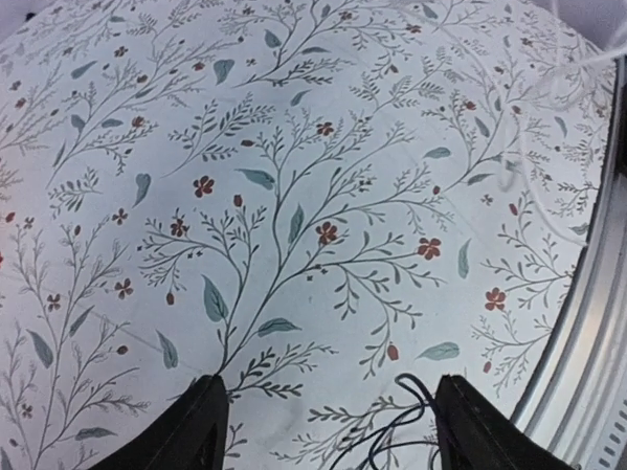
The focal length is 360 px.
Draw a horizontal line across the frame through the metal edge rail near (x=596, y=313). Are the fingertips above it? no
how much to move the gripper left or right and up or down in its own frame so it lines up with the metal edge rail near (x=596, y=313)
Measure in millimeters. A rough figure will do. right by 223 millimeters and down by 90 millimeters
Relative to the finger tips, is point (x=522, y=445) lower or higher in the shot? lower
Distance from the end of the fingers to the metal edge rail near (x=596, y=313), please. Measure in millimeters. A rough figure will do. about 267 millimeters
